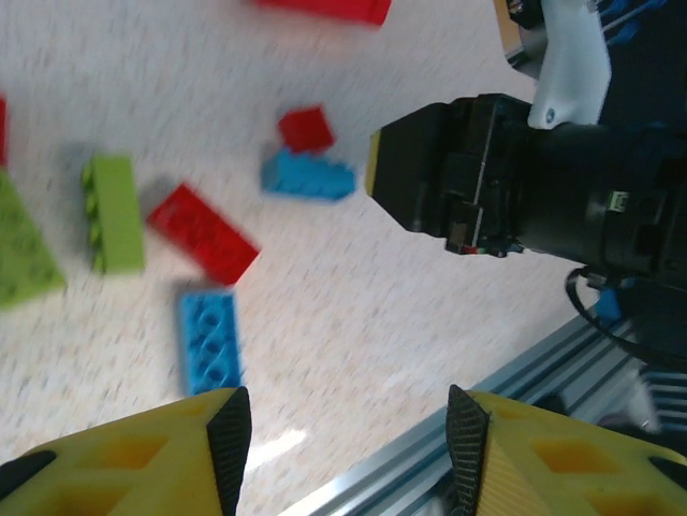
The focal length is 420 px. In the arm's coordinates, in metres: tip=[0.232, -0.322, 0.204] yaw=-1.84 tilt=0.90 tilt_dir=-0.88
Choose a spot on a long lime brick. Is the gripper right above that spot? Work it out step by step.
Long lime brick: pixel (113, 211)
Going straight down, the gripper lands at: (162, 372)
Offset right in the picture ≈ -0.039 m
Offset up in the picture ≈ 0.084 m
Picture right, in the arm's axes = (cos(yaw), sin(yaw)) = (cos(-1.84), sin(-1.84)) = (-0.266, -0.964)
Picture up, in the arm's axes = (-sin(yaw), cos(yaw)) = (0.964, -0.266)
Move = offset right × picture right + offset up × picture up = -0.039 × (-0.266, -0.964) + 0.084 × (0.964, -0.266) = (0.091, 0.015) m
Target = tip + move = (0.232, -0.322) + (0.091, 0.015) = (0.323, -0.307) m
Length of the move = √(0.091² + 0.015²) = 0.092 m
Lined up (within 0.02 m)? 0.092 ≥ 0.02, so no
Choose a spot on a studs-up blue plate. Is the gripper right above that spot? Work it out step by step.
Studs-up blue plate: pixel (209, 340)
Going straight down, the gripper lands at: (162, 372)
Offset right in the picture ≈ 0.021 m
Offset up in the picture ≈ 0.018 m
Picture right, in the arm's axes = (cos(yaw), sin(yaw)) = (cos(-1.84), sin(-1.84)) = (-0.266, -0.964)
Picture up, in the arm's axes = (-sin(yaw), cos(yaw)) = (0.964, -0.266)
Move = offset right × picture right + offset up × picture up = 0.021 × (-0.266, -0.964) + 0.018 × (0.964, -0.266) = (0.012, -0.025) m
Target = tip + move = (0.232, -0.322) + (0.012, -0.025) = (0.244, -0.347) m
Length of the move = √(0.012² + (-0.025)²) = 0.028 m
Lined up (within 0.02 m)? 0.028 ≥ 0.02, so no
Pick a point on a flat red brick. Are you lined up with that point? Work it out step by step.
Flat red brick: pixel (202, 232)
Going straight down, the gripper lands at: (162, 372)
Offset right in the picture ≈ 0.011 m
Offset up in the picture ≈ 0.083 m
Picture right, in the arm's axes = (cos(yaw), sin(yaw)) = (cos(-1.84), sin(-1.84)) = (-0.266, -0.964)
Picture up, in the arm's axes = (-sin(yaw), cos(yaw)) = (0.964, -0.266)
Move = offset right × picture right + offset up × picture up = 0.011 × (-0.266, -0.964) + 0.083 × (0.964, -0.266) = (0.077, -0.033) m
Target = tip + move = (0.232, -0.322) + (0.077, -0.033) = (0.309, -0.355) m
Length of the move = √(0.077² + (-0.033)²) = 0.084 m
Lined up (within 0.02 m)? 0.084 ≥ 0.02, so no
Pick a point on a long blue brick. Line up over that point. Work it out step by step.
Long blue brick: pixel (308, 175)
Going straight down, the gripper lands at: (162, 372)
Offset right in the picture ≈ 0.076 m
Offset up in the picture ≈ 0.131 m
Picture right, in the arm's axes = (cos(yaw), sin(yaw)) = (cos(-1.84), sin(-1.84)) = (-0.266, -0.964)
Picture up, in the arm's axes = (-sin(yaw), cos(yaw)) = (0.964, -0.266)
Move = offset right × picture right + offset up × picture up = 0.076 × (-0.266, -0.964) + 0.131 × (0.964, -0.266) = (0.106, -0.108) m
Target = tip + move = (0.232, -0.322) + (0.106, -0.108) = (0.338, -0.430) m
Length of the move = √(0.106² + (-0.108)²) = 0.151 m
Already lined up (within 0.02 m)? 0.151 ≥ 0.02, so no
